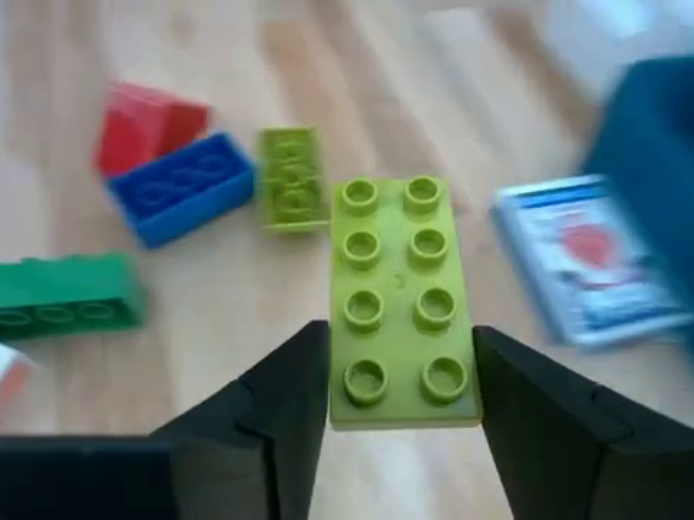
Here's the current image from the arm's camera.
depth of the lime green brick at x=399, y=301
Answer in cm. 11.1 centimeters
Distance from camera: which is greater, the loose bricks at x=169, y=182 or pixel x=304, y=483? the loose bricks at x=169, y=182
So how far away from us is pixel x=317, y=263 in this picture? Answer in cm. 23.8 centimeters
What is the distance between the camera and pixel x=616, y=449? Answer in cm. 5.6 centimeters
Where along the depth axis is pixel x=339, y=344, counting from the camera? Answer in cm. 10.6 centimeters
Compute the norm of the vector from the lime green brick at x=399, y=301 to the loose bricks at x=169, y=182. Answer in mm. 164 millimeters
